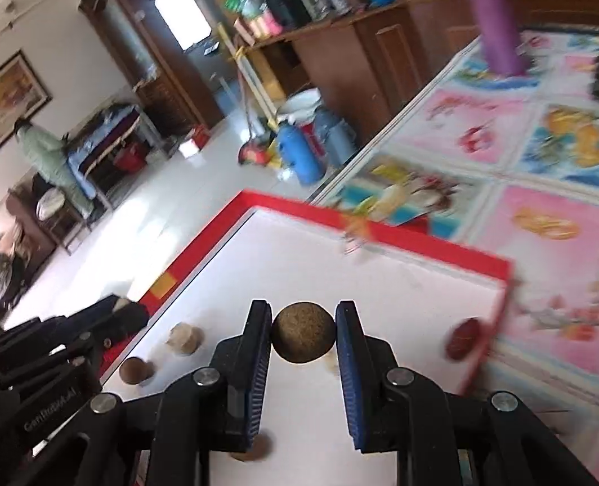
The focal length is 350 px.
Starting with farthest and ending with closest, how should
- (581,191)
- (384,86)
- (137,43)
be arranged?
1. (137,43)
2. (384,86)
3. (581,191)

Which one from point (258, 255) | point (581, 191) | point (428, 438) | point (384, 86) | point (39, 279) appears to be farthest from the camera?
point (39, 279)

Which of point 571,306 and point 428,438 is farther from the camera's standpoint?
point 571,306

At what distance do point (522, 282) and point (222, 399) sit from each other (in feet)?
0.657

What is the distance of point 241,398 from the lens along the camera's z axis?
0.247 feet

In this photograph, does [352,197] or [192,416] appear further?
[352,197]

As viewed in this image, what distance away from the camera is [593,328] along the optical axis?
14.5 centimetres

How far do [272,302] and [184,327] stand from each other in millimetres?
75

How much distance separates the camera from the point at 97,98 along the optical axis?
3870 millimetres

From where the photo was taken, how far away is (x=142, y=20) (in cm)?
271.2

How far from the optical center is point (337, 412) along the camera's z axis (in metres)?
0.187

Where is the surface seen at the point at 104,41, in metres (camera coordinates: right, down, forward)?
(-2.646, -2.655, 3.531)

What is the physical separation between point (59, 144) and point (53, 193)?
52.1 cm

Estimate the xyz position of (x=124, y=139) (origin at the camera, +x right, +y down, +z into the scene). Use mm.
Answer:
(-2013, -1156, 3494)

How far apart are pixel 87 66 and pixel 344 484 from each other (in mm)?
5195

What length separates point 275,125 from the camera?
6.968 ft

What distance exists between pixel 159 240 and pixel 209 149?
3.908ft

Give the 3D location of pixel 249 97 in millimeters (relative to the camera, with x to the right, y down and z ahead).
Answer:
(-327, -941, 2098)

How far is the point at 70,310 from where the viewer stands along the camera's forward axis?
2193mm

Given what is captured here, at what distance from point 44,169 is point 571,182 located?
3.903 m

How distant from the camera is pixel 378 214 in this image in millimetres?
297

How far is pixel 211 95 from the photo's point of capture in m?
3.430
